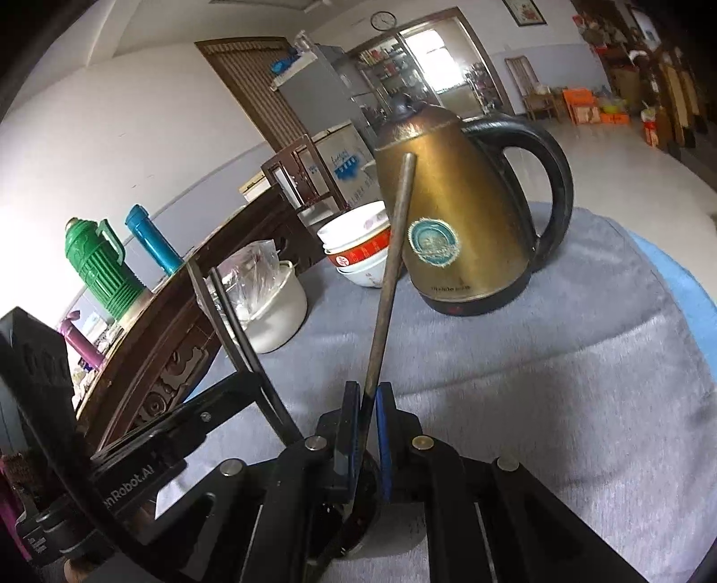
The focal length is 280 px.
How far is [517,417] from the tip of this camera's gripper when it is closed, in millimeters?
146

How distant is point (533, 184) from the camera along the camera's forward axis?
59.86 inches

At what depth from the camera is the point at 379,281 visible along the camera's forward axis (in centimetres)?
39.2

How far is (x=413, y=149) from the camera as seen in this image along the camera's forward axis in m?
0.202

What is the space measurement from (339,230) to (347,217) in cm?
3.4

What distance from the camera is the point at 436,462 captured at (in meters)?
0.072

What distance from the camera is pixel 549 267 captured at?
27.0 cm

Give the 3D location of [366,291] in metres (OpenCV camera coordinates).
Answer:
(0.006, -0.037, 0.431)

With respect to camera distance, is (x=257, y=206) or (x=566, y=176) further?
(x=257, y=206)

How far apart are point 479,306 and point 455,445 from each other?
14.6 centimetres

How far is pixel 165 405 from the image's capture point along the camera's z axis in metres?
0.469

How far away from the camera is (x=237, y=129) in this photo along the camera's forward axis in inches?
66.89

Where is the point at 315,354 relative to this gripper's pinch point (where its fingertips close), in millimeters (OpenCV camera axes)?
(-68, 19, 257)

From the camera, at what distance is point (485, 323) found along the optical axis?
272mm

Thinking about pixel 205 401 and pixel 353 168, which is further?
pixel 353 168

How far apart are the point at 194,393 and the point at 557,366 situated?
2.083 ft

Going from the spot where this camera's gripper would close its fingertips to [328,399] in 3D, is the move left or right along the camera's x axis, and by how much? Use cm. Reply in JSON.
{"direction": "left", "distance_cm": 4.1}

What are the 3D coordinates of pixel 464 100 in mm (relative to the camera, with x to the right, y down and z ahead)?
(1566, -3313, 3061)

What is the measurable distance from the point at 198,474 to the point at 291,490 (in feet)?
1.319

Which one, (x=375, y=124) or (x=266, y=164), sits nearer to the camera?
(x=266, y=164)

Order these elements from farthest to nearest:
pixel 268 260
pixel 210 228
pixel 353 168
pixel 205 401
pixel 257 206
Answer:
pixel 353 168, pixel 210 228, pixel 257 206, pixel 268 260, pixel 205 401

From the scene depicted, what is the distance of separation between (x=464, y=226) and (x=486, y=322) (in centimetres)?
10.7

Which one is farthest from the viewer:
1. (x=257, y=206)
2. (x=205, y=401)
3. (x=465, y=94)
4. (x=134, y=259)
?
(x=465, y=94)

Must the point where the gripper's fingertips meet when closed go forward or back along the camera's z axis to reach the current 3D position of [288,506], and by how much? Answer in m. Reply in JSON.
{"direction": "back", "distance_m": 0.073}

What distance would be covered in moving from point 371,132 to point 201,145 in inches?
59.79

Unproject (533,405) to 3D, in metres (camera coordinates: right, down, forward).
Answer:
(0.141, 0.074, 0.186)

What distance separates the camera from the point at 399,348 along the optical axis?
31.3 centimetres
